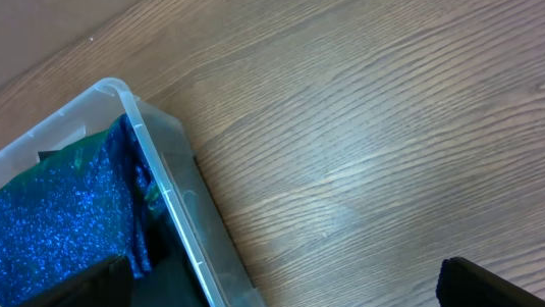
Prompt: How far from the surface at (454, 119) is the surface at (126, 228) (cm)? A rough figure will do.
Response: Roughly 40 centimeters

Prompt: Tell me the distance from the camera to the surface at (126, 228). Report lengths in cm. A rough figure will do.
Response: Roughly 36 centimeters

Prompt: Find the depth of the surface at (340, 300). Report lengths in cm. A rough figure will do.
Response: Roughly 42 centimeters

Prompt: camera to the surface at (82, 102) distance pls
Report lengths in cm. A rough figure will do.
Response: Roughly 39 centimeters

